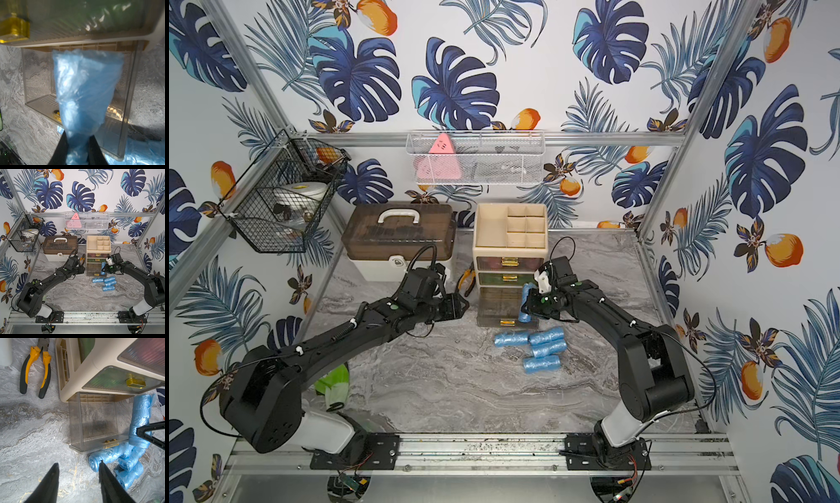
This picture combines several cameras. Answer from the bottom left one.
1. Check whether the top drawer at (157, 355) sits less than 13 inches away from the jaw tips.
Yes
